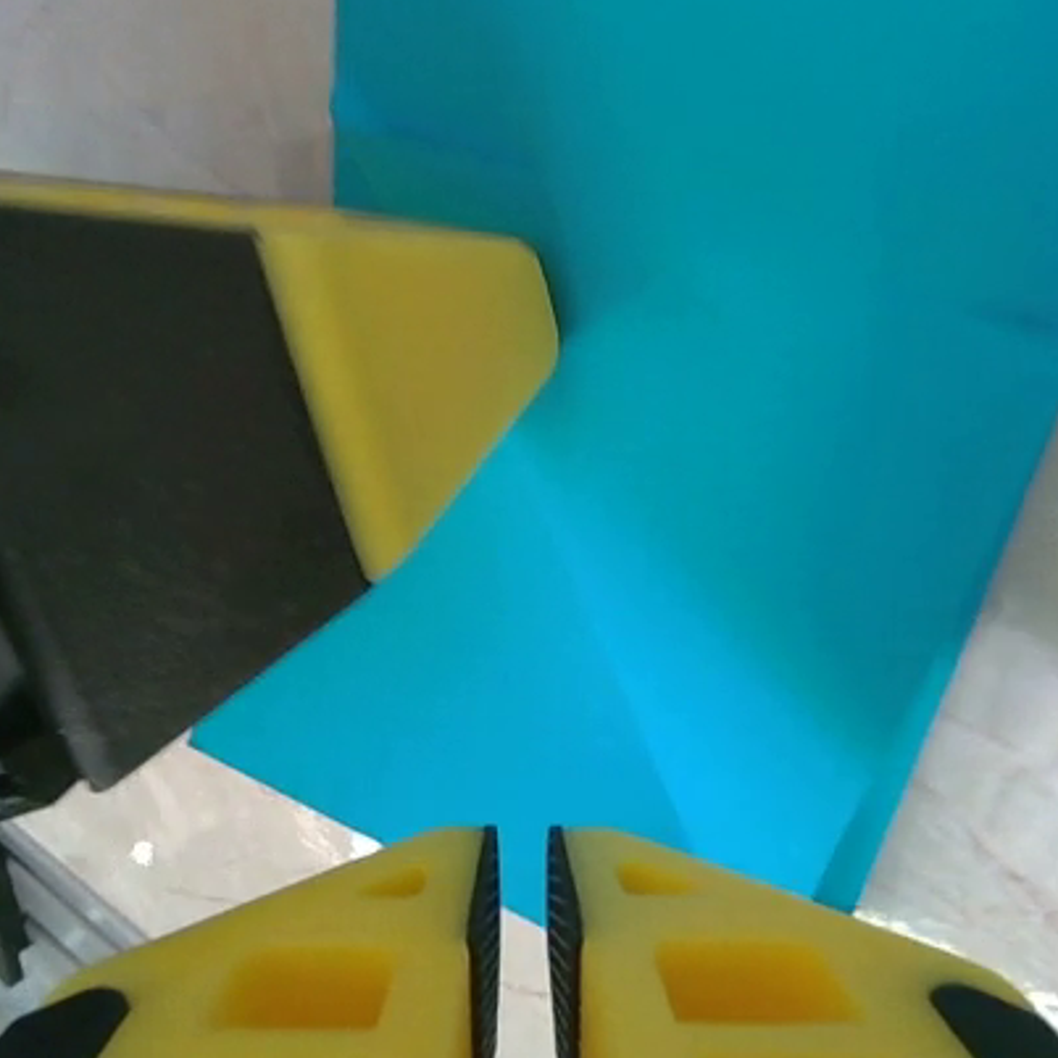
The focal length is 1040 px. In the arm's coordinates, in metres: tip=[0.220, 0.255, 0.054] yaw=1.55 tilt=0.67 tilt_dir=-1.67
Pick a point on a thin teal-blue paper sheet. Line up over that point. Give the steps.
Thin teal-blue paper sheet: pixel (819, 117)
Going straight down, the gripper lands at: (752, 656)
Gap right in the image ≈ 0.003 m
Gap up in the image ≈ 0.062 m
Image right, in the arm's axes = (cos(yaw), sin(yaw)) = (cos(1.55), sin(1.55)) = (0.021, 1.000)
Image up, in the arm's axes = (-sin(yaw), cos(yaw)) = (-1.000, 0.021)
Move = gap right * image right + gap up * image up = 0.003 * (0.021, 1.000) + 0.062 * (-1.000, 0.021) = (-0.062, 0.004) m
Goal = tip + move = (0.220, 0.255) + (-0.062, 0.004) = (0.158, 0.259) m
Length of the move = sqrt((-0.062)^2 + 0.004^2) = 0.062 m
Lined up before the move (within 0.02 m)? 0.062 >= 0.02, so no
